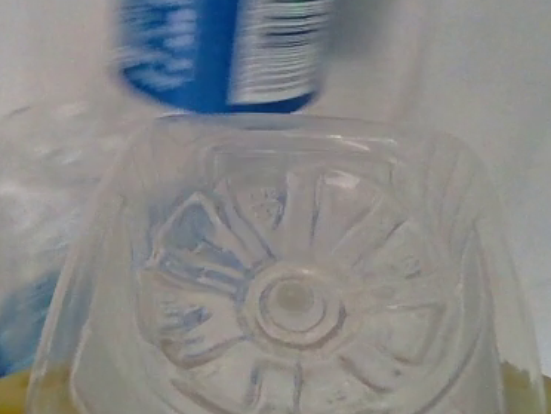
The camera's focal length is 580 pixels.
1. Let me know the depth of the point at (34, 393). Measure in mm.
Somewhere near 75 mm.
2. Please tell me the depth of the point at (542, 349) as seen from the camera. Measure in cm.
Roughly 18.8 cm from the viewpoint.
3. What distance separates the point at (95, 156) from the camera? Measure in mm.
Depth: 247 mm.
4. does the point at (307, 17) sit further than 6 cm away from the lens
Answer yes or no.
Yes.
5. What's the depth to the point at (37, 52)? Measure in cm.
Roughly 23.7 cm from the viewpoint.
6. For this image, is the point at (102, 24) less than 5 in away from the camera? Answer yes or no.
No.
